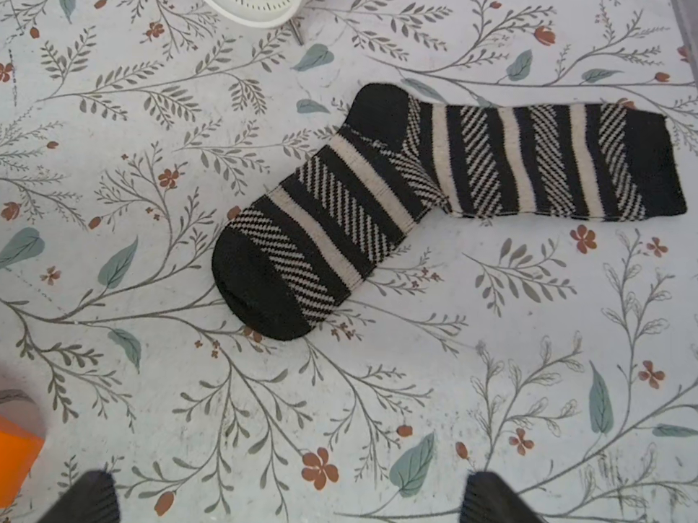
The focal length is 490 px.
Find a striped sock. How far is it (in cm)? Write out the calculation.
Location: (447, 192)
Opposite edges: (212, 250), (644, 111)
Size in pixels = sqrt((644 - 212)**2 + (250 - 111)**2) = 454 px
Actual size ~ 30.0 cm
Distance from the camera = focal length * actual size / size in pixels = 490 * 30.0 / 454 = 32.4 cm
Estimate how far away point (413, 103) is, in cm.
32.5
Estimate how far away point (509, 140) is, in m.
0.321
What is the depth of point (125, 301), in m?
0.281
